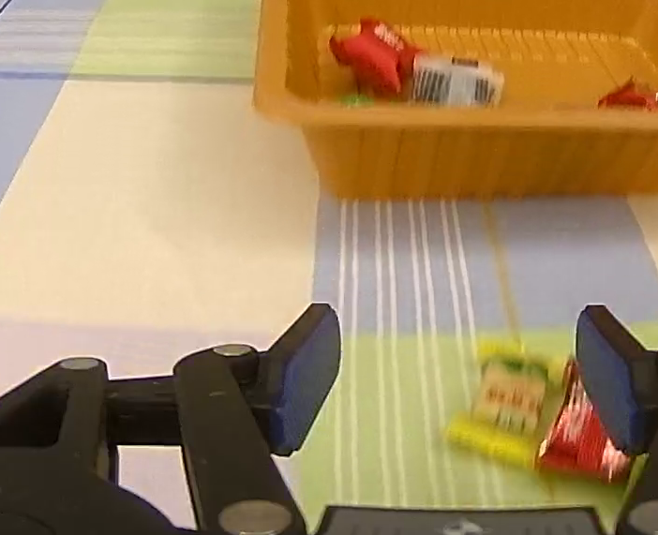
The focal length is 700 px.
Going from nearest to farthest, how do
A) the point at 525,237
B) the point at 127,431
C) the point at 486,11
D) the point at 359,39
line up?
the point at 127,431
the point at 525,237
the point at 359,39
the point at 486,11

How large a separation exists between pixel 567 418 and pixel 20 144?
28.4 centimetres

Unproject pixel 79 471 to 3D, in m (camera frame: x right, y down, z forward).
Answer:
(-0.028, 0.023, 0.072)

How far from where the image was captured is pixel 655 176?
0.302 metres

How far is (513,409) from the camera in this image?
22.1 cm

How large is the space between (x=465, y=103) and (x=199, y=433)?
0.913 ft

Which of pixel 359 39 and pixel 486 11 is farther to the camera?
pixel 486 11

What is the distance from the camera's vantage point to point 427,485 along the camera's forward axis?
0.215 meters

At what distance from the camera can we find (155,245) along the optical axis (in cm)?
28.8

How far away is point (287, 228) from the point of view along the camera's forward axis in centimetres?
29.9

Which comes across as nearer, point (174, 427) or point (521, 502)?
point (174, 427)

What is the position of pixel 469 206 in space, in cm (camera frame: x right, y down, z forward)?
(6.3, -2.7, 31.1)

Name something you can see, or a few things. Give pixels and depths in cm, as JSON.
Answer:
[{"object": "yellow-green snack", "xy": [508, 395], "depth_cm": 22.5}, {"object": "white packet", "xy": [456, 81], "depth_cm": 34.0}, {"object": "red snack", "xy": [578, 433], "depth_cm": 21.0}]

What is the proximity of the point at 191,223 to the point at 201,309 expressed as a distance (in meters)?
0.049

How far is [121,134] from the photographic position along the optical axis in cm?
34.1

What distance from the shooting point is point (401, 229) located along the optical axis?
0.300 metres

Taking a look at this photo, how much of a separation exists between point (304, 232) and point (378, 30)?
132 millimetres

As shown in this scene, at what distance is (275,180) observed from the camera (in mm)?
321
